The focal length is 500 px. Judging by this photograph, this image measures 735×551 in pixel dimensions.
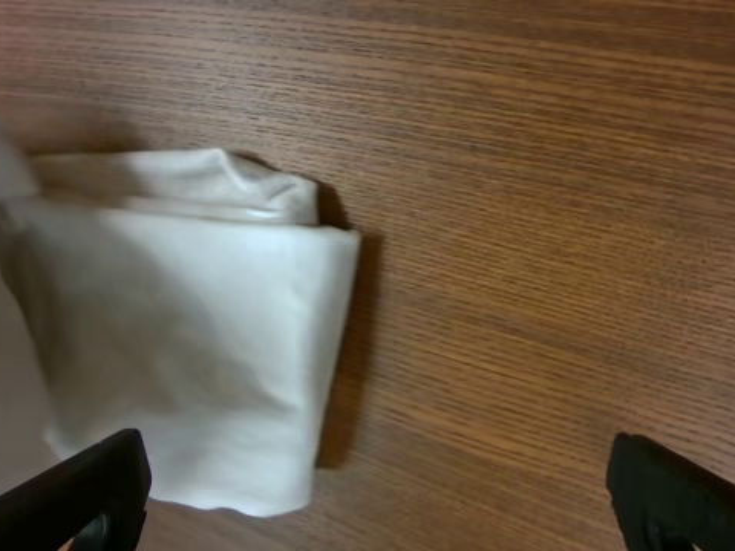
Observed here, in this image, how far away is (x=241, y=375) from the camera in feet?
0.695

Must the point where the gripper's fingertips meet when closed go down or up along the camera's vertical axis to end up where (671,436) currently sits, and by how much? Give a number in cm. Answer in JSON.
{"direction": "down", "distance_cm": 2.1}

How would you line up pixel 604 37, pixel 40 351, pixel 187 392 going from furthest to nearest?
pixel 40 351
pixel 187 392
pixel 604 37

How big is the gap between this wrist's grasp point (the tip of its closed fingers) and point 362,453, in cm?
12.6

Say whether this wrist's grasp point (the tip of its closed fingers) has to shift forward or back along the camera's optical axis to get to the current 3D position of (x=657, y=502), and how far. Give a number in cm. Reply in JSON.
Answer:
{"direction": "back", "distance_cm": 1.7}

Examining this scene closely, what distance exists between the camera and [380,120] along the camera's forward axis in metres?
0.186

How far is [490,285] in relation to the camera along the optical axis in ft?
0.594

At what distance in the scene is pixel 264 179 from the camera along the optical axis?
20.4 cm

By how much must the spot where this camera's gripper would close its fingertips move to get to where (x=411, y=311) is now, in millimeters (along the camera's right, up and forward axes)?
(13, 20, 99)

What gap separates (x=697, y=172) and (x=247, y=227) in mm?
159

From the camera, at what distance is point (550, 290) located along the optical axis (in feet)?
0.569

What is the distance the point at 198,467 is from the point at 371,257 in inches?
4.71

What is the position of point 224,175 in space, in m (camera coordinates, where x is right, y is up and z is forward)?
(-0.060, 0.042, 0.211)

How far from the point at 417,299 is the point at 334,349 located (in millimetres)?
39

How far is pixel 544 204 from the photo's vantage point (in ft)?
0.555

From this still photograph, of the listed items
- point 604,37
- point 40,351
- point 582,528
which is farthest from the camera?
point 40,351

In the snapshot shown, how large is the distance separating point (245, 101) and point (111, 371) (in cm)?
13.9

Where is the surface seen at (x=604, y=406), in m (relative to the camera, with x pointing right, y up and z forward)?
(0.085, -0.047, 0.173)

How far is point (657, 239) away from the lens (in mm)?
158

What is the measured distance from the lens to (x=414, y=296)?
0.193 m

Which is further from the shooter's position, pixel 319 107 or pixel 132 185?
pixel 132 185

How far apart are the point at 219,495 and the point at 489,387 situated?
0.406 ft

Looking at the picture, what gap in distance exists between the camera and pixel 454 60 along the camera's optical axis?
0.172 metres

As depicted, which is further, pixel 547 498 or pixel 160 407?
pixel 160 407

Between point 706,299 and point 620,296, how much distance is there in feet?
0.084

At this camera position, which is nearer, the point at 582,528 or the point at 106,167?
the point at 582,528

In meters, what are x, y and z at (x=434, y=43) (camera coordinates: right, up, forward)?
(0.024, 0.082, 0.174)
